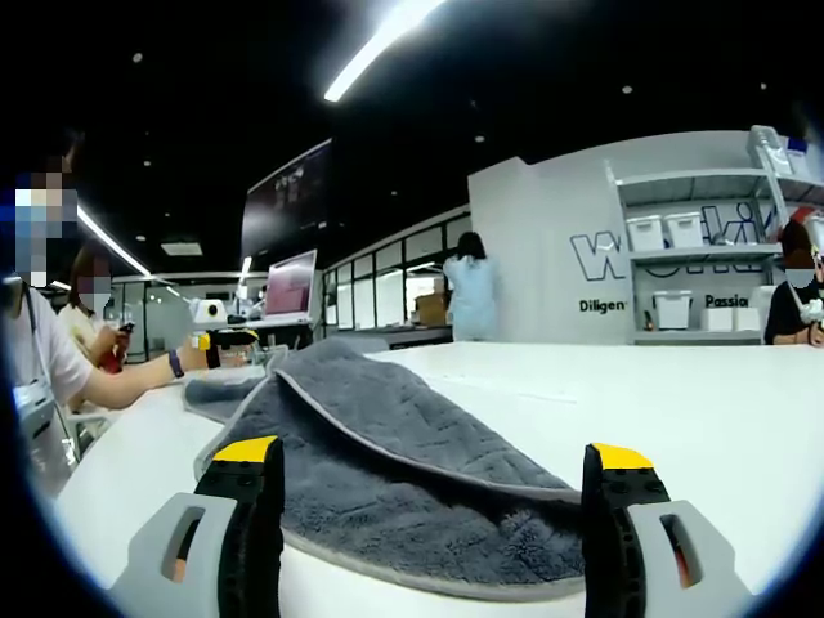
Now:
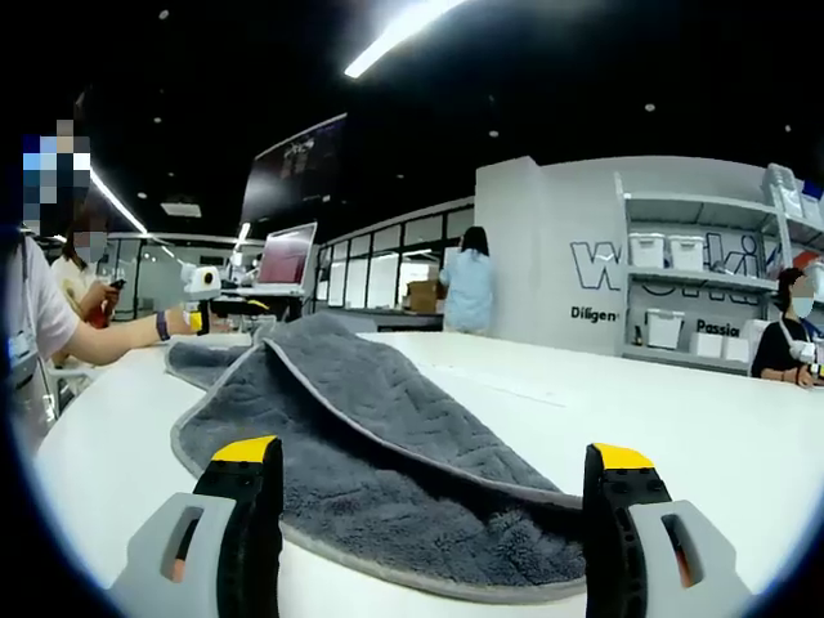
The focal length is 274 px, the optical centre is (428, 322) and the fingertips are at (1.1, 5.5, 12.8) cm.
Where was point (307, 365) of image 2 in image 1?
[317, 390]
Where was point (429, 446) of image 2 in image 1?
[439, 456]
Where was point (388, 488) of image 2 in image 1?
[402, 499]
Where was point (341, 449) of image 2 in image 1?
[357, 467]
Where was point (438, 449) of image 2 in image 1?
[448, 459]
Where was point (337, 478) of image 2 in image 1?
[354, 494]
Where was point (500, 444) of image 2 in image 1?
[508, 448]
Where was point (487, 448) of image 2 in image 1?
[495, 453]
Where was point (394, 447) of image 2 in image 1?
[405, 460]
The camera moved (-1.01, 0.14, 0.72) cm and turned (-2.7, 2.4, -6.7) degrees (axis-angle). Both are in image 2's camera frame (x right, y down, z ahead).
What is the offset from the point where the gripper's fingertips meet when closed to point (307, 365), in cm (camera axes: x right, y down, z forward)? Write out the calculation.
Same point in image 1: (317, 390)
Lens distortion: small
Without the rotation = (317, 390) rotated by (2.7, -2.4, 6.7) degrees = (298, 363)
Parallax in x = 298 − 307 = -9 px, too small to triangulate
Depth ≈ 21.8 cm
Right of the camera ≈ -10.5 cm
Down from the camera ≈ 3.7 cm
From the fingertips = (right, down, depth) − fingertips = (-10.5, 3.7, 21.8) − (1.1, 5.5, 12.8) = (-11.6, -1.8, 9.0) cm
Would the fingertips close on that exact spot? no
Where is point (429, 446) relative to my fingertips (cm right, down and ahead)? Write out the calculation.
Same point in image 1: (439, 456)
Lens distortion: small
Without the rotation = (439, 456) rotated by (2.7, -2.4, 6.7) degrees = (413, 440)
Parallax in x = 413 − 429 = -16 px
Pixels from centre = 413 − 428 = -15 px
Depth = (focal length × move right − pixels from centre × move ahead) / parallax = (274 × (-1.01) − (-15) × 0.72) / (-16) = (-276.74 − (-10.8)) / (-16) = -265.94 / (-16) = 16.6 cm
Right of the camera ≈ 0.1 cm
Down from the camera ≈ 8.1 cm
From the fingertips = (right, down, depth) − fingertips = (0.1, 8.1, 16.6) − (1.1, 5.5, 12.8) = (-1.0, 2.6, 3.8) cm
Would the fingertips close on that exact spot? no
